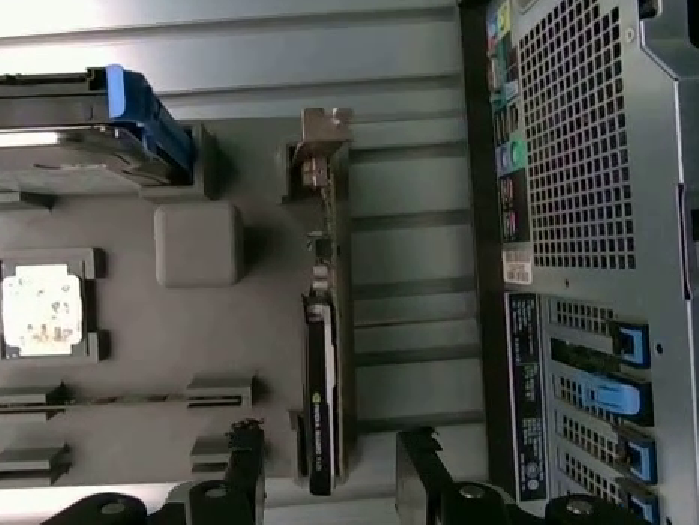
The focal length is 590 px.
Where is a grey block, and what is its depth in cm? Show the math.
Location: (198, 234)
Opposite edges: (156, 244), (242, 244)
Size in pixels = 242 - 156 = 86 px
Physical size ≈ 2.9 cm
Depth = focal length * physical size / size in pixels = 590 * 2.9 / 86 = 19.9 cm
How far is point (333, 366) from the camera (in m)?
0.265
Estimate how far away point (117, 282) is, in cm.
33.6
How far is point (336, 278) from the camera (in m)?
0.267
